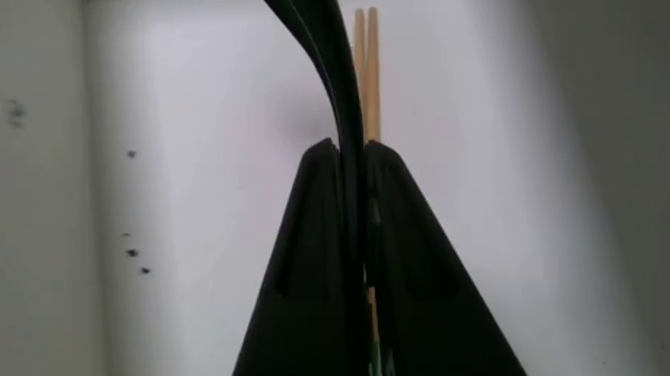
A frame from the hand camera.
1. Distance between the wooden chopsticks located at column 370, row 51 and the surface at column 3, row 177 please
Measured in 3D, the distance from the wooden chopsticks located at column 370, row 51 to the surface at column 3, row 177 is 15.9 cm.
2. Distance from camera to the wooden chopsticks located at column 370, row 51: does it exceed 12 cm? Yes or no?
yes
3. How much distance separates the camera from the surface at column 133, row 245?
Looking through the camera, the surface at column 133, row 245 is about 21.7 cm away.
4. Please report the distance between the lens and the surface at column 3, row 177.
Along the camera's viewing axis, the surface at column 3, row 177 is 15.3 cm out.
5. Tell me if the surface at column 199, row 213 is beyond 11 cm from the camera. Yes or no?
yes
